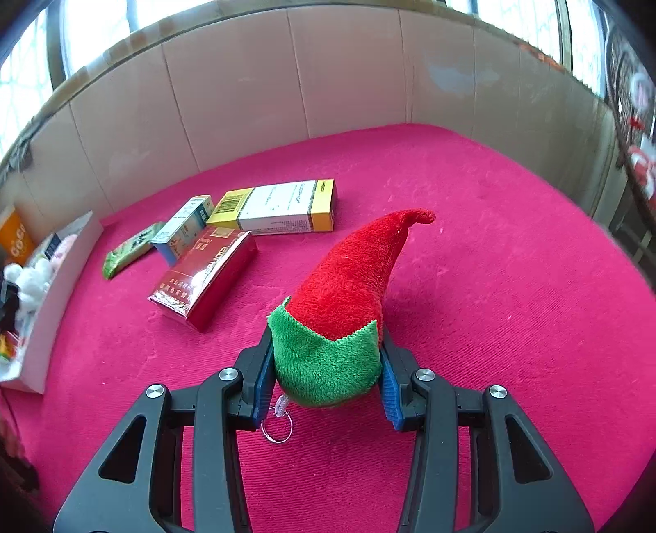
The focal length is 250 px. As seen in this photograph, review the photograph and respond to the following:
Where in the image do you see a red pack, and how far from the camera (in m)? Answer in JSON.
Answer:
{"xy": [205, 275], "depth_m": 0.164}

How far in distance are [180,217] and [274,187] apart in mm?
94

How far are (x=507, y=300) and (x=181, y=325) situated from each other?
23.3 centimetres

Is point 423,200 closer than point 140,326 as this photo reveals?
No

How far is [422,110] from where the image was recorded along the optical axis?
391 millimetres

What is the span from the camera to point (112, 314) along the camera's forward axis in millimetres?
176

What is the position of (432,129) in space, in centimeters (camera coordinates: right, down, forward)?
(19.2, -25.3, 38.1)

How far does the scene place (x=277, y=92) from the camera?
31.9 cm

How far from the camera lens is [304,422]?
0.363 ft

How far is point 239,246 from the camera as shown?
18.3 cm

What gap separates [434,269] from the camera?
167mm

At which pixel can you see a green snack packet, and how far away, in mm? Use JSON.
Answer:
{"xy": [131, 248], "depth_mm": 225}

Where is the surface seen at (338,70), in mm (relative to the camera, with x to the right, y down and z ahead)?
(18, -317, 314)

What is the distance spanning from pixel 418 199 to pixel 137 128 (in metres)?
0.430

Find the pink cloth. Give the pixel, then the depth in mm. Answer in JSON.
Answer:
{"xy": [492, 267], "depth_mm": 160}

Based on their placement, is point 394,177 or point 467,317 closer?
point 467,317

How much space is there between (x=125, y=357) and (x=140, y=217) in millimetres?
246

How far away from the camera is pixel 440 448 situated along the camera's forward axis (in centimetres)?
4.7

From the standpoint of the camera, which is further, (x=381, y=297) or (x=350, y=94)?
(x=350, y=94)

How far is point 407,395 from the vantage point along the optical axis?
0.071 metres
